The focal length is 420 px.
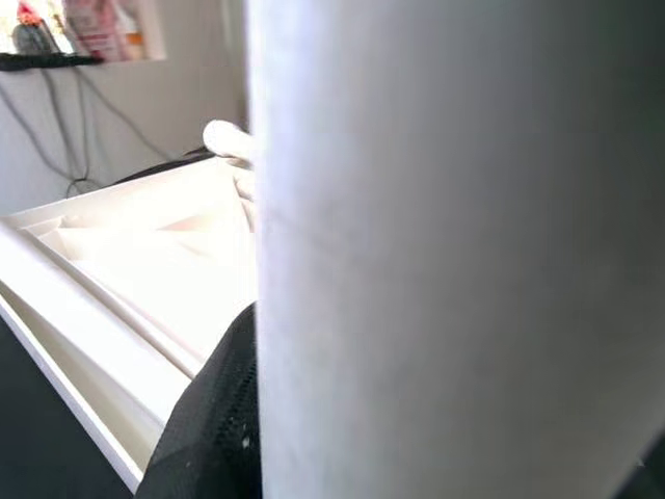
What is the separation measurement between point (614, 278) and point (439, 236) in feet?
0.075

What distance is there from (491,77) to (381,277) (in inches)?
1.09

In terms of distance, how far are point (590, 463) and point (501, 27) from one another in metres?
0.064

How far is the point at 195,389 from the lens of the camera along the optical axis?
69mm

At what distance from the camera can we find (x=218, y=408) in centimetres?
6.6

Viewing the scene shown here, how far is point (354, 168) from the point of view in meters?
0.054

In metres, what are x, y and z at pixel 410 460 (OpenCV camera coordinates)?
(0.012, 0.033, 0.064)

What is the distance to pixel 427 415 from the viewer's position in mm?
62

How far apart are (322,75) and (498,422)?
5.4 centimetres

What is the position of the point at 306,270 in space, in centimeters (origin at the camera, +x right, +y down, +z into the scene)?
(-0.4, 0.4, 6.0)

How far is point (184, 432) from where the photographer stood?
6.4 centimetres

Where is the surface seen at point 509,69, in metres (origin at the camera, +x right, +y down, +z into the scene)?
(0.021, -0.020, 0.049)

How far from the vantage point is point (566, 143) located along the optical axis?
49 mm

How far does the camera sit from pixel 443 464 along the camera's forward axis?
6.4 centimetres

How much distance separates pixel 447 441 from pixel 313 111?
0.051 meters

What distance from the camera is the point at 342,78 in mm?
51

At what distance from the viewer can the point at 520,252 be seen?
0.053 meters

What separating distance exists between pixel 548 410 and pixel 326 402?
0.033m
